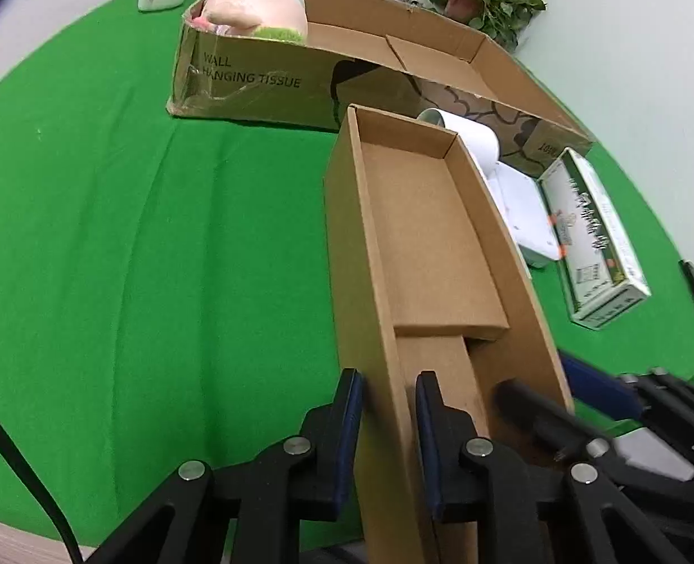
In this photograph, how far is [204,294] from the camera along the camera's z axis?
0.16 m

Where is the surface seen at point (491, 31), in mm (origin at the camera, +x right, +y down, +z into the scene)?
(406, -767, 779)

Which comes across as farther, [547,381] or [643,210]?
[643,210]

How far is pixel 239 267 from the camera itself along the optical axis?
0.17 m

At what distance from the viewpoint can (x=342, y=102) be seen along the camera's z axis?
23.8cm

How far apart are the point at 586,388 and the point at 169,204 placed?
0.783ft

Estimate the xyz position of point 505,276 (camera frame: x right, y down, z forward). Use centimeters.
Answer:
(7.8, -0.3, 15.7)

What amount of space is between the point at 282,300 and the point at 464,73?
50.1cm

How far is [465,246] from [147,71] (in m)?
0.34

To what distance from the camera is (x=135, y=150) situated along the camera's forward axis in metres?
0.20

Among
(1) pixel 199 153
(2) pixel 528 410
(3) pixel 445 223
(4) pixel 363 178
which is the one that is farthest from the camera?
(1) pixel 199 153

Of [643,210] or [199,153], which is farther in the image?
[643,210]

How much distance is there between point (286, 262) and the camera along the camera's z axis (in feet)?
0.60

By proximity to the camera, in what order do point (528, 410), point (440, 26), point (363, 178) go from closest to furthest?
1. point (528, 410)
2. point (363, 178)
3. point (440, 26)

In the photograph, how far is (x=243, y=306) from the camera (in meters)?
0.16

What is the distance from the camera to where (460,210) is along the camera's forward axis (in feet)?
0.62

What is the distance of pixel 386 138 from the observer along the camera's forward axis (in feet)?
0.66

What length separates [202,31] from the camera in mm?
169

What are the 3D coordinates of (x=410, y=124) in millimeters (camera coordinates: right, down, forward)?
(37, -97, 195)

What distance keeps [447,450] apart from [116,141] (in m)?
0.27

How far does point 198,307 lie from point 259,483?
0.11 m

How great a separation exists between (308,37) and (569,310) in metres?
0.44

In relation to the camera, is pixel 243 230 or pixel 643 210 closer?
pixel 243 230
